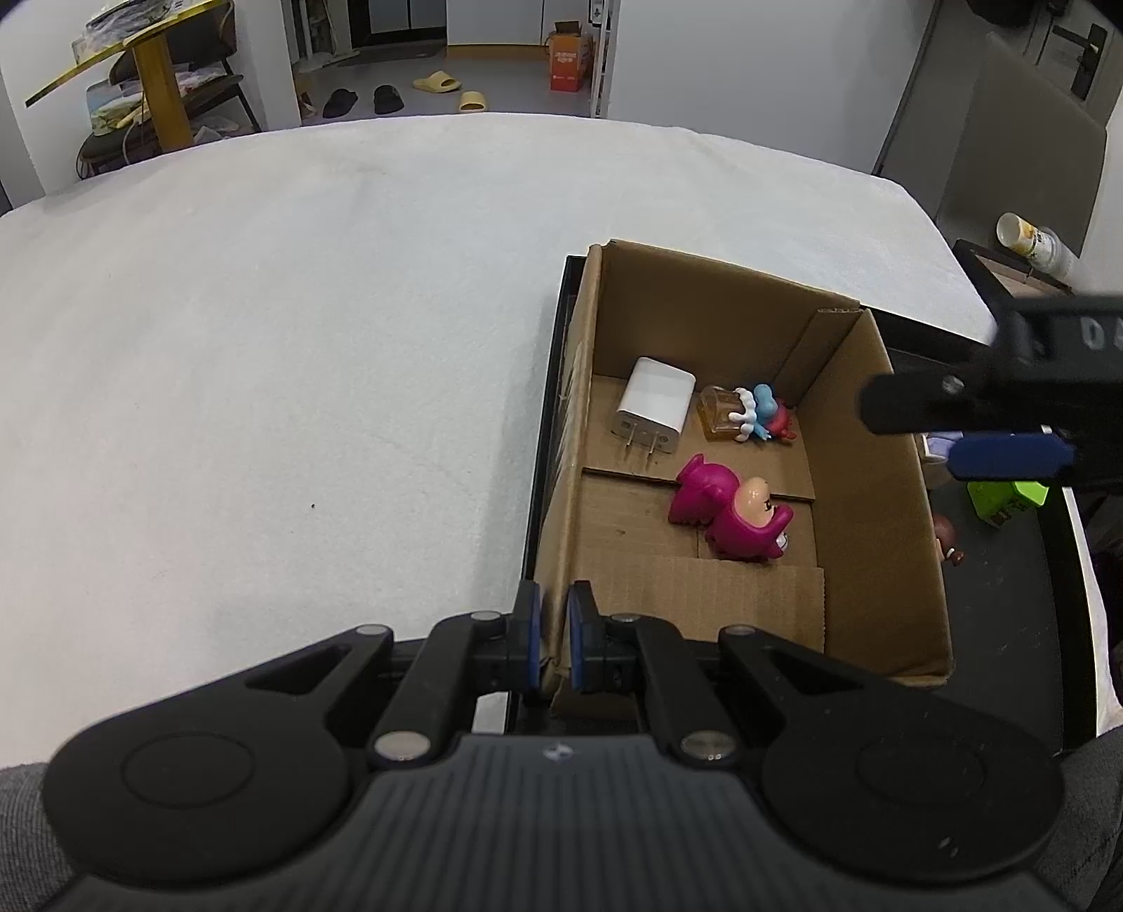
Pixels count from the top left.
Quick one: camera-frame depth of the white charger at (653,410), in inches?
10.6

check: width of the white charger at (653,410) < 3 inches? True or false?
true

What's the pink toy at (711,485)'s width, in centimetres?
2.4

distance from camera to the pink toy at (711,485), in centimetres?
24.1

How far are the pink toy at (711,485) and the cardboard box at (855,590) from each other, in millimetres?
90

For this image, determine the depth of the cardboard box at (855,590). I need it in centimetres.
21.8

